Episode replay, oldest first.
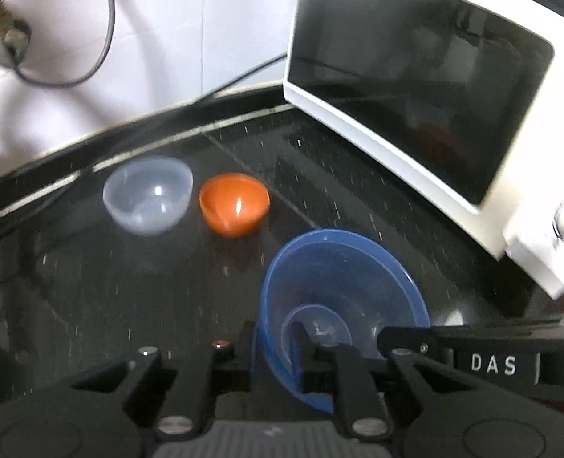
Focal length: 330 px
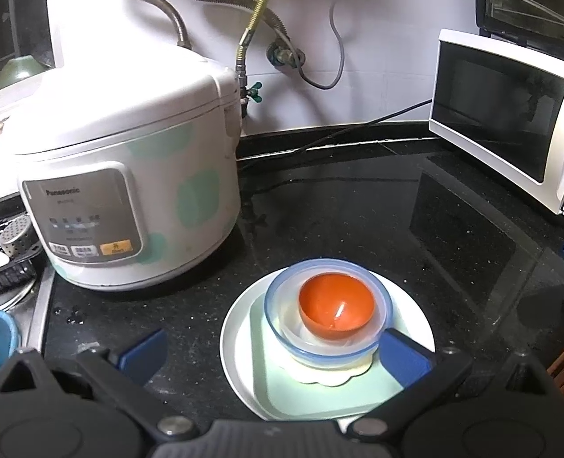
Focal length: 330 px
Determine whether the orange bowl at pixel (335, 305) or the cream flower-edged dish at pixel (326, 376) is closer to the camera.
the cream flower-edged dish
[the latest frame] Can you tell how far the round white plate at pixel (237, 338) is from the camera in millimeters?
278 millimeters
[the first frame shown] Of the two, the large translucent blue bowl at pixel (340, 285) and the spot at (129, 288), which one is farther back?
the spot at (129, 288)
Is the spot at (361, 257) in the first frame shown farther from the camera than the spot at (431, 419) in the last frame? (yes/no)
yes
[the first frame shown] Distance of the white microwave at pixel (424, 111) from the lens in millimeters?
308 millimeters
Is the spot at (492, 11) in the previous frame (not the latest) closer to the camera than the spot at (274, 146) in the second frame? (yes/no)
yes
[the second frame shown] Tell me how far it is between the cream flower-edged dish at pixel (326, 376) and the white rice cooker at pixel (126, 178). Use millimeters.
226 millimeters
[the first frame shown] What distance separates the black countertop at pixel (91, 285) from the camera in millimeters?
257 millimeters
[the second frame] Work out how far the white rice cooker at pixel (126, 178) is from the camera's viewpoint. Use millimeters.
243 millimeters
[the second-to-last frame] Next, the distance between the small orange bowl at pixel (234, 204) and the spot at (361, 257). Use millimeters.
179 millimeters
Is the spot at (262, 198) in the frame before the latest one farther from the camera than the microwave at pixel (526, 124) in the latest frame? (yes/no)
no
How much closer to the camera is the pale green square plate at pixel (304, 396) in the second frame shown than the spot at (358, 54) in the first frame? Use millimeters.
104 millimeters
